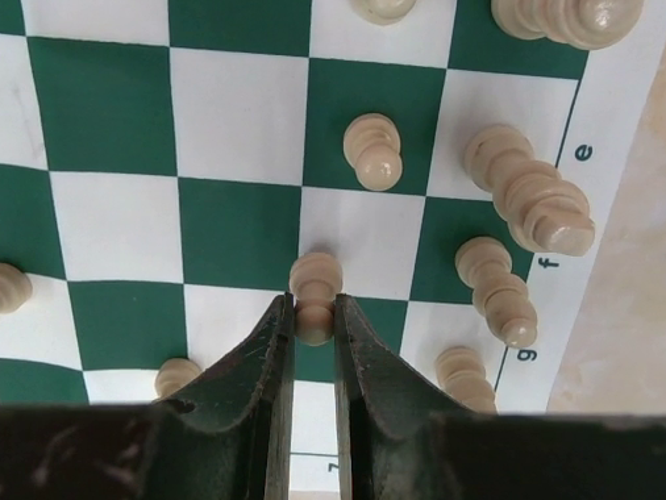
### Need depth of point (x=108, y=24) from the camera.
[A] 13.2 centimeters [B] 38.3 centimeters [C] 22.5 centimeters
A

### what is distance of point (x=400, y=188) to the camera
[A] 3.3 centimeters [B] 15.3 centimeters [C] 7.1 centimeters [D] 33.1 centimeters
B

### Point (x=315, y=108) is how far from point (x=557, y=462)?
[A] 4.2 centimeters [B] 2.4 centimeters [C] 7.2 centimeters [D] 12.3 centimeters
D

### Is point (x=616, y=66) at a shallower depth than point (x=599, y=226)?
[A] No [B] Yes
B

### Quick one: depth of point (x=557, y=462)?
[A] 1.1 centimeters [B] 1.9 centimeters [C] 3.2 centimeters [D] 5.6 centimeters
C

